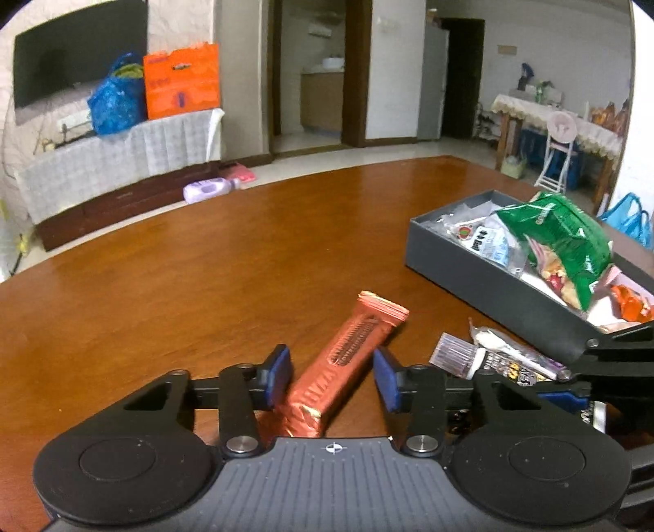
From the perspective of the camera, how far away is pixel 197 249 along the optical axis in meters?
0.291

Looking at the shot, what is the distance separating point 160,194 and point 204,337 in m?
1.649

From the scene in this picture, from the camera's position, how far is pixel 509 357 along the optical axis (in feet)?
0.523

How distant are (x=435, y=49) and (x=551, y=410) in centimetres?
375.6

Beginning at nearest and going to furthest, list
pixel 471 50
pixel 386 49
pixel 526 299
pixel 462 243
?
pixel 526 299, pixel 462 243, pixel 386 49, pixel 471 50

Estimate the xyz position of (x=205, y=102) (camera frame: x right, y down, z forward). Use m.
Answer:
(-0.709, -0.990, 1.349)

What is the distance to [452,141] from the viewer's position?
351.3 centimetres

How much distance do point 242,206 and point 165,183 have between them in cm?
144.3

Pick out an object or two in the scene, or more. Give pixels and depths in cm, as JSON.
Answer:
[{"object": "red snack bar", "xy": [348, 364], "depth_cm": 16.7}, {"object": "green bag", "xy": [560, 242], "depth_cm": 21.6}, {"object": "wooden tabletop", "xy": [204, 278], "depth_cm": 25.4}, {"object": "grey box", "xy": [482, 282], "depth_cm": 21.0}]

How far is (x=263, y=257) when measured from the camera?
28.3cm

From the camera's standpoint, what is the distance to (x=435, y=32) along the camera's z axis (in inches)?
94.48

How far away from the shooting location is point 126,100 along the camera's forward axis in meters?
1.071

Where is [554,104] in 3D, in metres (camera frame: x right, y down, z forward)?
(2.712, -2.200, 2.529)

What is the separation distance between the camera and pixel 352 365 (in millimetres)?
168

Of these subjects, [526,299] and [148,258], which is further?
[148,258]

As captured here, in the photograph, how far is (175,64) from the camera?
111.2 cm

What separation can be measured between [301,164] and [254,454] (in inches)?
90.81

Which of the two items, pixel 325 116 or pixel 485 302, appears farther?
pixel 325 116
